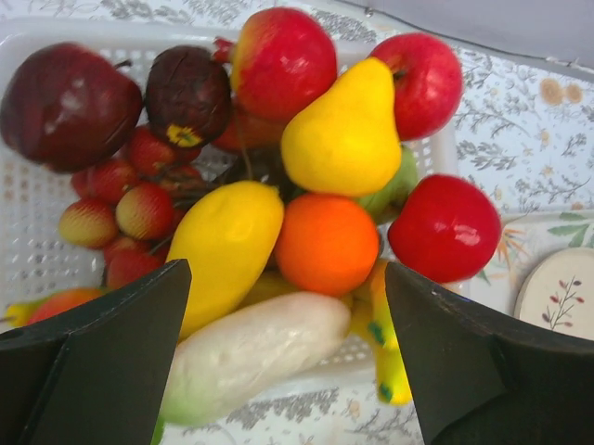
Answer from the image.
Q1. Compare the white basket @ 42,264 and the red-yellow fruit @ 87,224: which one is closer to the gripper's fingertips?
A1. the red-yellow fruit

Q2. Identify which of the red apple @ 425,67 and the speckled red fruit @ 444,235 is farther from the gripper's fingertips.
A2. the red apple

